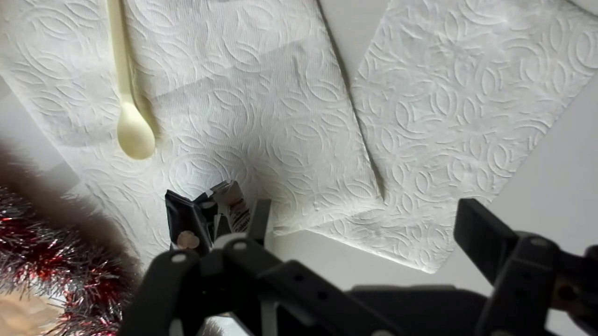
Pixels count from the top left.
depth reading for the point at (x=88, y=82) (cm): 30.5
the point at (x=3, y=309) depth estimate (cm): 41.6
depth to the point at (x=68, y=57) (cm): 29.7
lens-to-point at (x=409, y=82) distance (cm): 29.6
sensor-to-point at (x=360, y=138) distance (cm): 31.7
